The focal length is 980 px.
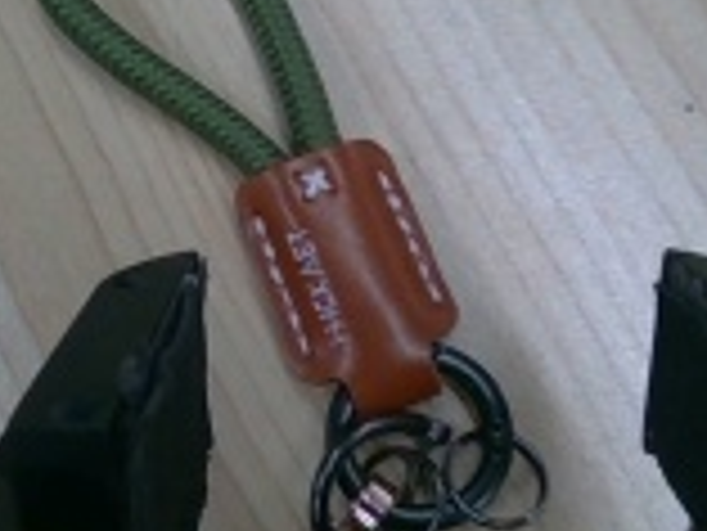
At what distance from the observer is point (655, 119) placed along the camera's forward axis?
154 millimetres

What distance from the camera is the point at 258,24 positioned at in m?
0.158

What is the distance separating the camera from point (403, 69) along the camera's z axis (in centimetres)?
15.8

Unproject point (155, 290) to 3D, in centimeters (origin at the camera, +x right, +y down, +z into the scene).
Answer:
(-1.9, 0.2, 9.2)

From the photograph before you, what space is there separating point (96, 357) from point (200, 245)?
0.251 ft

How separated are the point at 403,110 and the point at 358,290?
3.3 cm

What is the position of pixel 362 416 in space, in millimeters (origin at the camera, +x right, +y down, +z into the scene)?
(1, 22, 141)

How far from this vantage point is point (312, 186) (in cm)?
14.4

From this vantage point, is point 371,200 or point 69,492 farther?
point 371,200

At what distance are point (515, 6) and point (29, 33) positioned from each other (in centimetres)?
8.1

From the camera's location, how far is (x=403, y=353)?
140 mm

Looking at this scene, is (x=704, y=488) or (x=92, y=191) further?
(x=92, y=191)

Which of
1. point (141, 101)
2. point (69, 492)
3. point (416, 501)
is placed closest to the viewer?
point (69, 492)

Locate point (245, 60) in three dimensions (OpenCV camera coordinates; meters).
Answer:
(-0.018, -0.034, 0.160)

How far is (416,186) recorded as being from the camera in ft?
0.509

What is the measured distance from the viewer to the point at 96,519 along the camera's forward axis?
0.072m

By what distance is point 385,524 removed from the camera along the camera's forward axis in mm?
139

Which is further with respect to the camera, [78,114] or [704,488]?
[78,114]

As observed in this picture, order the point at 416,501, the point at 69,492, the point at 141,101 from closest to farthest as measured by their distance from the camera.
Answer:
the point at 69,492
the point at 416,501
the point at 141,101

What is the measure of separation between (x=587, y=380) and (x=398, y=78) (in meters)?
0.056

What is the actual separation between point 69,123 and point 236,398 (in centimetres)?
5.3

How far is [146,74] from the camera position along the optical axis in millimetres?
153

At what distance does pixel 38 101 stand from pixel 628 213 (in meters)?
0.097
